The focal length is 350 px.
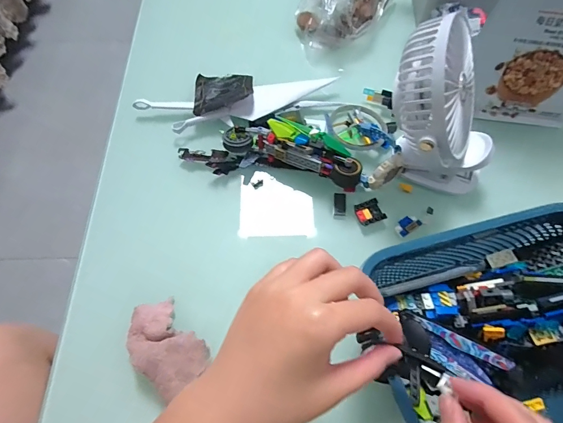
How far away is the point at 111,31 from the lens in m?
1.38

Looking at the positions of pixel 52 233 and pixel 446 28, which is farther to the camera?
pixel 52 233

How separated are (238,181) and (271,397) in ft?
1.08

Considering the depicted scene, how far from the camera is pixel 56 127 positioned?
1.14 m

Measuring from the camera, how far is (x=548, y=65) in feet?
1.47

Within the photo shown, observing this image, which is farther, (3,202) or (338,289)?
(3,202)

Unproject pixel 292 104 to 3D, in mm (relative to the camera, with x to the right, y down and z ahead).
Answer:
(16, -160, 515)

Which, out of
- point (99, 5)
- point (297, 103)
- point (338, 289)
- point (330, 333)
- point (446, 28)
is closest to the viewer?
point (330, 333)

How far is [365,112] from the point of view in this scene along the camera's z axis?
20.11 inches

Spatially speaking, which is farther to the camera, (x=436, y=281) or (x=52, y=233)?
(x=52, y=233)

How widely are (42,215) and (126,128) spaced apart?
2.514 feet

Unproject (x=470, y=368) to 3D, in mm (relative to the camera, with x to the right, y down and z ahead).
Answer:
(168, 140, 306)

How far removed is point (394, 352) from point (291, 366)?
0.07 m

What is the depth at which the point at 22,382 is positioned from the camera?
348mm

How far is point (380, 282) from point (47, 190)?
113.0 centimetres

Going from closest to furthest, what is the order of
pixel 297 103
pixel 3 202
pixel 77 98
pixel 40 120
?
pixel 297 103
pixel 3 202
pixel 40 120
pixel 77 98

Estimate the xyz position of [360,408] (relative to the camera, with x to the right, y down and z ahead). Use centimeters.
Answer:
(7.9, 19.8, 34.7)

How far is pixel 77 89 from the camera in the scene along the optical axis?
1.24 meters

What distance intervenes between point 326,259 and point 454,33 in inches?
10.77

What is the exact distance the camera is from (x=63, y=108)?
1.18 m

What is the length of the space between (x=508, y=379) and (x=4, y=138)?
4.265ft

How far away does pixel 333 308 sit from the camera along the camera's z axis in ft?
0.62

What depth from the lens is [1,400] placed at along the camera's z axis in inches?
13.12
